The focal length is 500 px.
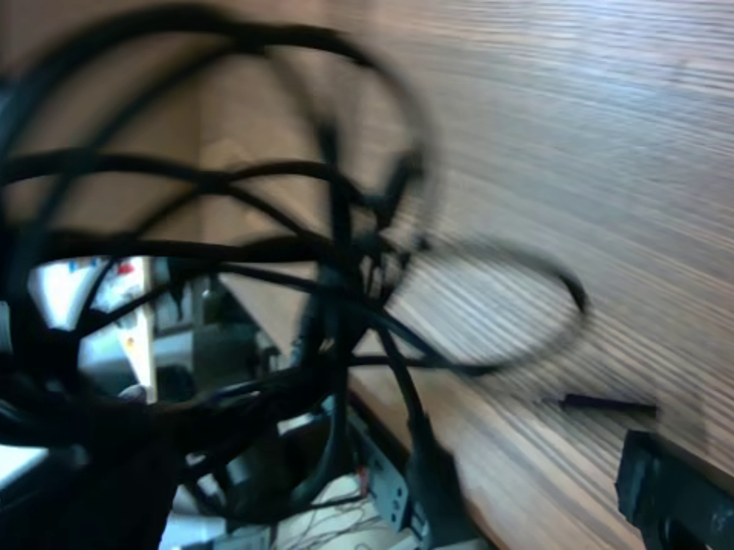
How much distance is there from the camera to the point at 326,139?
0.51 metres

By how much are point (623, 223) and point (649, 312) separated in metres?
0.05

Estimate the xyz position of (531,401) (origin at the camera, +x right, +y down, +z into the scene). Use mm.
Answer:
(115, 88, 337)

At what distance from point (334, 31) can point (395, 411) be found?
367 millimetres

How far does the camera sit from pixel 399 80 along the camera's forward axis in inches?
15.73

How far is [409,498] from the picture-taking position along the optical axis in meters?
0.42

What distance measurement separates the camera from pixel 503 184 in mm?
329

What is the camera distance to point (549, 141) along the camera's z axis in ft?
0.96

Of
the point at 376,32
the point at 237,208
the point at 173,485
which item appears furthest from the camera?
the point at 237,208

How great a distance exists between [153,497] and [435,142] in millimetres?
332

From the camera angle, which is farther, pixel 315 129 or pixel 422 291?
pixel 315 129

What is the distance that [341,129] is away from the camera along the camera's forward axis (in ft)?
1.58

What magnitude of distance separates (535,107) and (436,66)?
9.8cm

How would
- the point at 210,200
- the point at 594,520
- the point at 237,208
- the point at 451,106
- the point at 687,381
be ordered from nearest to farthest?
1. the point at 687,381
2. the point at 594,520
3. the point at 451,106
4. the point at 237,208
5. the point at 210,200

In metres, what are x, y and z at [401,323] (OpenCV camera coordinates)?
(0.032, 0.044, 0.449)

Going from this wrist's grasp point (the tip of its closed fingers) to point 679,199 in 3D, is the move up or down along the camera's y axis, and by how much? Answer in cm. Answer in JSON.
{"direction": "up", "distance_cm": 7.3}

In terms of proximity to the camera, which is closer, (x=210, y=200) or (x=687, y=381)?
(x=687, y=381)

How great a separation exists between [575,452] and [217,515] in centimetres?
27.2

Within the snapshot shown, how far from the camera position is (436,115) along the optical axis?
0.37 metres

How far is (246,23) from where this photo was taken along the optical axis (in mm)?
620

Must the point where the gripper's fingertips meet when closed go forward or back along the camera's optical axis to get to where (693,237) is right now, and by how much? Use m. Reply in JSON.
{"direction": "forward", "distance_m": 0.139}

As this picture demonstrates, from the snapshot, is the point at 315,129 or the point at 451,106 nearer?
the point at 451,106

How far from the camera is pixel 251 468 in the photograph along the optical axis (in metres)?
0.42

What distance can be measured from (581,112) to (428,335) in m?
0.22

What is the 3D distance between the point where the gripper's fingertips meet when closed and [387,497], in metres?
0.39

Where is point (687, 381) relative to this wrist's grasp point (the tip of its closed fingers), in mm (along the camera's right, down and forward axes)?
(161, 21, 152)

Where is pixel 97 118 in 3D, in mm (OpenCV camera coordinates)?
(-392, -229, 752)
